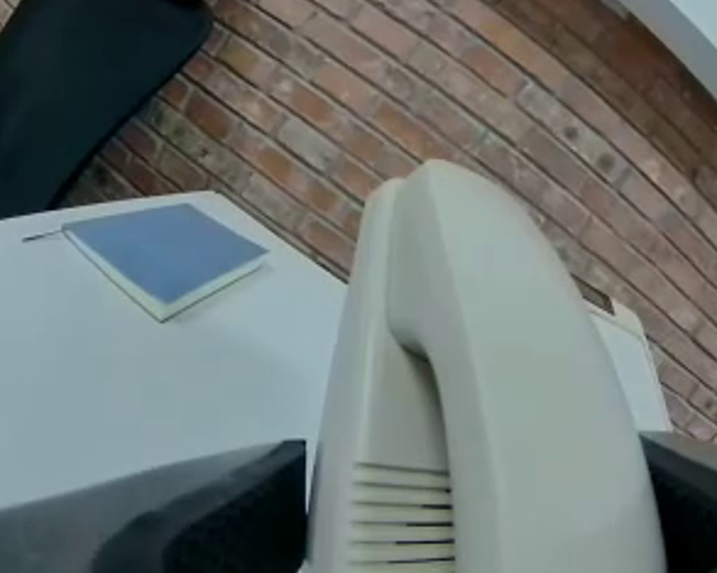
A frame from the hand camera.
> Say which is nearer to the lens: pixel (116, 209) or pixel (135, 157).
Pixel (116, 209) is closer to the camera.
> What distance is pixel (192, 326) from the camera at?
Approximately 15.0 inches.
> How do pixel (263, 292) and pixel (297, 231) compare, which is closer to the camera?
Looks like pixel (263, 292).
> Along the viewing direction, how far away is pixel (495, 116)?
22.2 inches, roughly.
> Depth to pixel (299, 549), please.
It's roughly 3.8 inches from the lens.
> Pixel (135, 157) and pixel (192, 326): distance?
It's about 20.9 inches.
